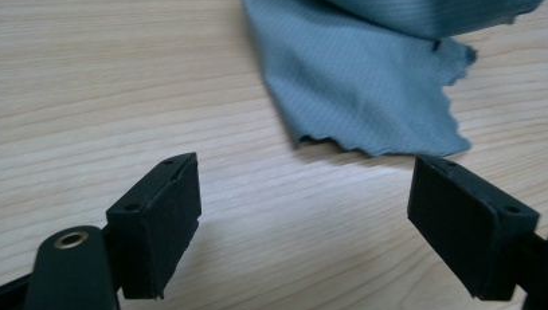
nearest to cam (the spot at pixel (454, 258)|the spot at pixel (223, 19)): the spot at pixel (454, 258)
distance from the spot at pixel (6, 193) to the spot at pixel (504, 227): 16 cm
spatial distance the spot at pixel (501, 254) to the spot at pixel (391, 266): 5 cm
